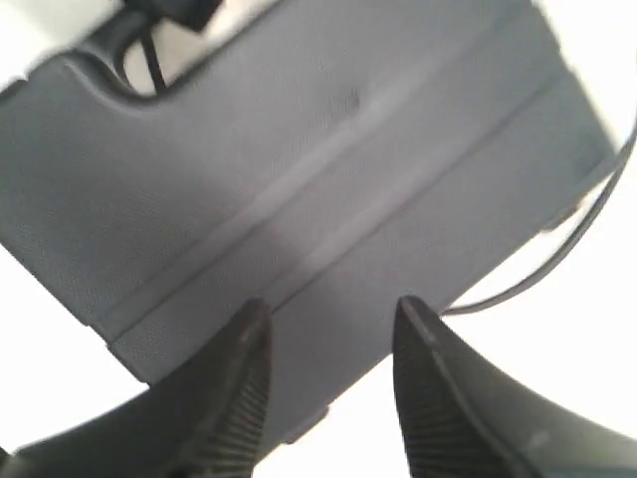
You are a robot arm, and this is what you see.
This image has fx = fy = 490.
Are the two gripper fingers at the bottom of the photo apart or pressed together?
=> Apart
How far apart are the spot at (x=554, y=231) and the spot at (x=527, y=394) in real space, point to point, in inches? Tell me briefly.
=> Roughly 10.9 inches.
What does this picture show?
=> A blurry close-up of a dark, flat, case-like object with grooves across it and dark cords nearby on a white surface, with two dark gripper fingers at the bottom.
Give the depth of the spot at (x=554, y=231) relative to the camera. (Unit: inches) Tell me briefly.
=> 12.7 inches.
Estimate the true distance between the point at (x=540, y=273) and the spot at (x=515, y=348). (Unit: inches) Tell me briefly.
=> About 2.0 inches, straight-line.
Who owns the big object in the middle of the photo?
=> Can't tell from the photo
please estimate depth for the point at (x=540, y=273)
(Unit: inches) Tell me briefly.
=> The camera is 12.6 inches from the point at (x=540, y=273).
